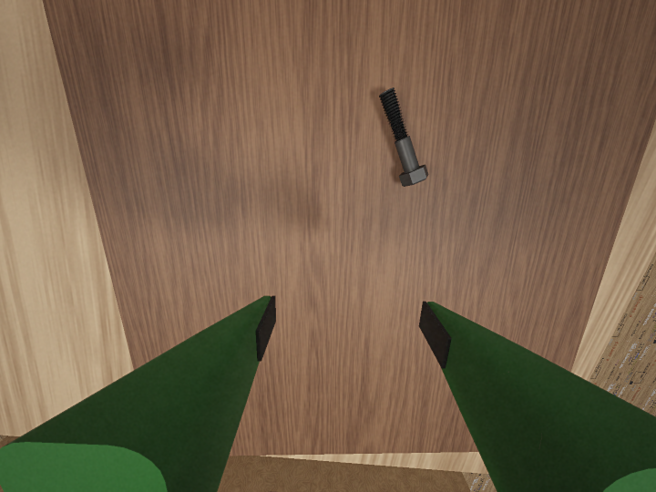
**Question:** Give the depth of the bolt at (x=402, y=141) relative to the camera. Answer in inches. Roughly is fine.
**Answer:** Looks like 7 in.

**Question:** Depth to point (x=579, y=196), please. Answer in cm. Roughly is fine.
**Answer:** That's 22 cm.

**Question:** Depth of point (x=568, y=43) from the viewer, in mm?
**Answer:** About 185 mm from the camera.

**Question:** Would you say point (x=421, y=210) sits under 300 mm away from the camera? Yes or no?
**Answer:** Yes

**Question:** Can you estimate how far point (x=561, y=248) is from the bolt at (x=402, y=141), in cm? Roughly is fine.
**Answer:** About 18 cm apart.

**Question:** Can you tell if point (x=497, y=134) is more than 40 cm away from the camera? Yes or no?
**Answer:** No

